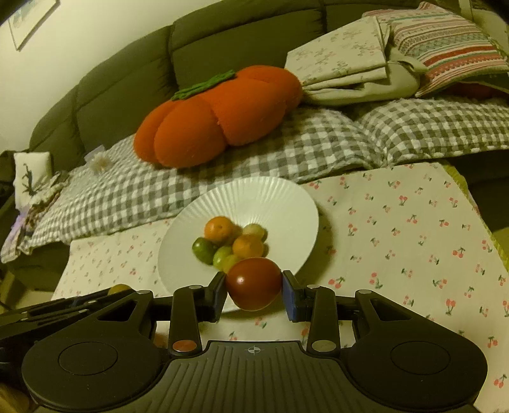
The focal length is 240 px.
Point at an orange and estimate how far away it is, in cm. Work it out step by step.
Position in the image: (246, 246)
Opposite edges: (232, 248), (263, 244)
Apparent size = sqrt((263 - 232)**2 + (248 - 244)**2) = 31 px
Real size ~ 3.6 cm
Distance from the camera = focal length * real size / apparent size = 240 * 3.6 / 31 = 27.9 cm
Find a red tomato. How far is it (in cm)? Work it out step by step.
Position in the image: (253, 281)
Opposite edges: (231, 297), (279, 268)
Apparent size = sqrt((279 - 231)**2 + (297 - 268)**2) = 56 px
Real size ~ 3.2 cm
Distance from the camera = focal length * real size / apparent size = 240 * 3.2 / 56 = 13.7 cm
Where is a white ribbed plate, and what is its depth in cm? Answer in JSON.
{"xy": [276, 204], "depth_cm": 32.1}
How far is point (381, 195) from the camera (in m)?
0.297
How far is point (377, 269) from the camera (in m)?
0.232
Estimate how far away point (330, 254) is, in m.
0.269
